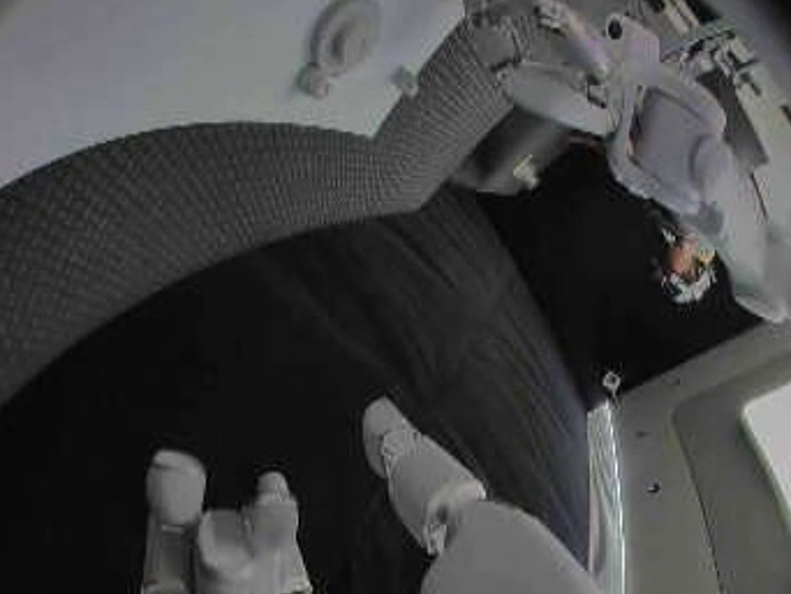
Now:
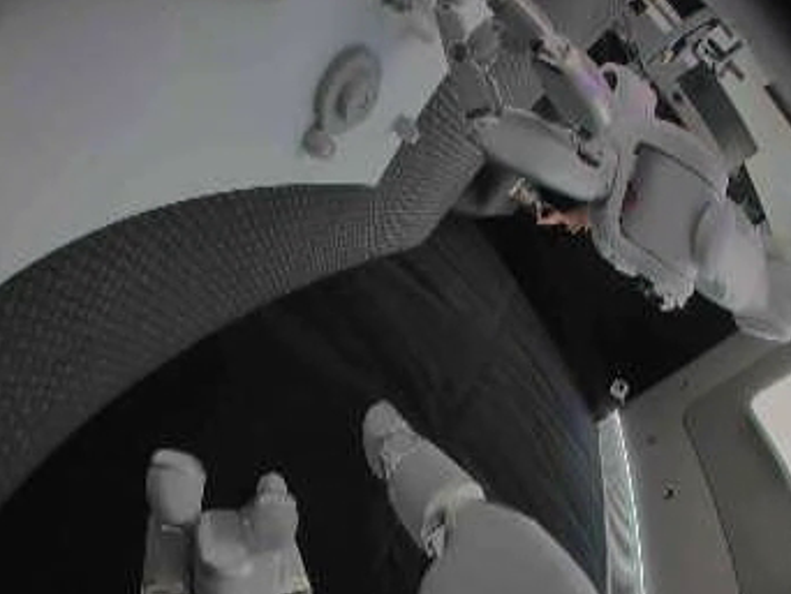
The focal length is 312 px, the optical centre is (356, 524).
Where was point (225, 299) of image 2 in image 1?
[212, 238]
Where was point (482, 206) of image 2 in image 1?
[483, 181]
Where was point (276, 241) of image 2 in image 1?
[267, 183]
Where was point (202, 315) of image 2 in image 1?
[187, 252]
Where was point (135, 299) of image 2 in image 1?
[119, 226]
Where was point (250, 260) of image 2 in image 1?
[240, 199]
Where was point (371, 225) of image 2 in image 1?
[366, 181]
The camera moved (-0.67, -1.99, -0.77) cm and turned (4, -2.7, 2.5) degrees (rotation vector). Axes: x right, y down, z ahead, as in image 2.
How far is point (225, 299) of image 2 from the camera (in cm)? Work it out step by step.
Match in image 1: (212, 238)
Lens distortion: too large to triangulate
Depth ≈ 26.8 cm
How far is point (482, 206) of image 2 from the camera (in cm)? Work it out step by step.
Match in image 1: (483, 181)
Lens distortion: too large to triangulate
Depth ≈ 108.7 cm
